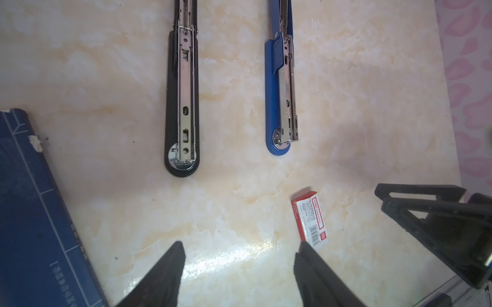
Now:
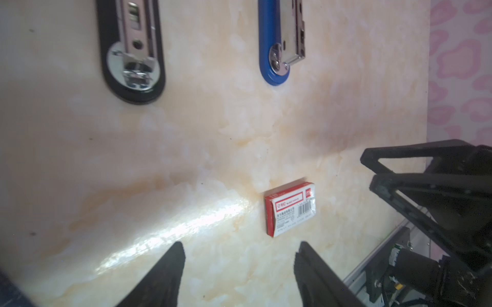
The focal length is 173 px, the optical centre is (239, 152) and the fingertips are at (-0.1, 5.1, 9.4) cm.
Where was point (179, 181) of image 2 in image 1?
[202, 229]
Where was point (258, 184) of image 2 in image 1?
[264, 234]
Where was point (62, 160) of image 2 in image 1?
[136, 213]
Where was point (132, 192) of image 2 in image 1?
[172, 235]
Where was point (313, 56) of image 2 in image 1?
[313, 129]
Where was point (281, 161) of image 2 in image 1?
[285, 215]
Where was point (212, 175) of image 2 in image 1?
[227, 225]
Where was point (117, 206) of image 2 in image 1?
[162, 245]
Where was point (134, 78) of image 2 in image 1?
[181, 163]
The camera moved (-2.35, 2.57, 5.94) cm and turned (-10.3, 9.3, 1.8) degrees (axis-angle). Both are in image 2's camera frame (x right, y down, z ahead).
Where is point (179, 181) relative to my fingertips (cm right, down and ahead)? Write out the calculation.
Same point in image 1: (202, 229)
Lens distortion: small, but non-square pixels can throw off triangulation
Depth ≈ 13.7 cm
Right of the camera ≈ -4.8 cm
Down from the camera ≈ 2.1 cm
Offset = (right, down, depth) - fingertips = (-4.8, 2.1, 13.7) - (-0.1, 5.1, 9.4) = (-4.7, -3.0, 4.3) cm
Is that point where the fingertips would close? no
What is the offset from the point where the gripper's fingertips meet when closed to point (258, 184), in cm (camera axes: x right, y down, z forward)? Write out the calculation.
Same point in image 1: (264, 234)
Lens distortion: small
Corrected for the turn = (264, 234) rotated by (10.3, -9.3, -1.8) degrees = (237, 198)
Parallax in x = 237 - 258 = -21 px
Pixels from centre = 237 - 239 = -2 px
Depth = (focal length * move right - pixels from centre * move ahead) / parallax = (173 * (-2.35) - (-2) * 5.94) / (-21) = (-406.55 - (-11.88)) / (-21) = -394.67 / (-21) = 18.8 cm
Right of the camera ≈ 2.0 cm
Down from the camera ≈ 3.2 cm
Offset = (right, down, depth) - fingertips = (2.0, 3.2, 18.8) - (-0.1, 5.1, 9.4) = (2.1, -1.9, 9.4) cm
Is that point where the fingertips would close? no
